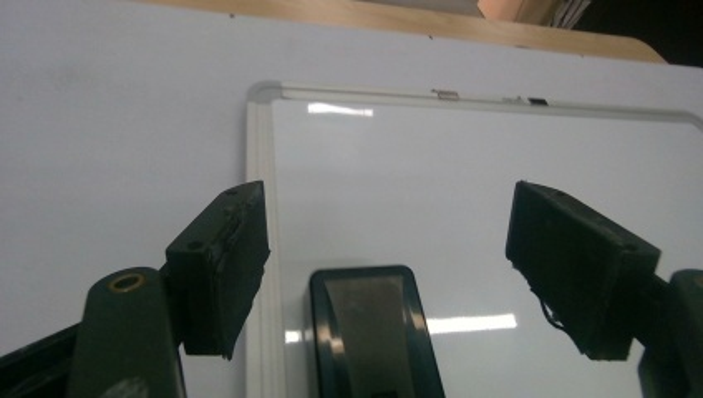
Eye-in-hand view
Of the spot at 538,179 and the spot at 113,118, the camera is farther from the spot at 538,179.
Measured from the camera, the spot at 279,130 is 0.24 metres away.
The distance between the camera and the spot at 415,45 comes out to 0.36 metres.
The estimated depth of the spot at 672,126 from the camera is 0.37 metres.
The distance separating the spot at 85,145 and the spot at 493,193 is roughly 0.26 metres.
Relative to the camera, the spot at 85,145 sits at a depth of 0.21 metres.
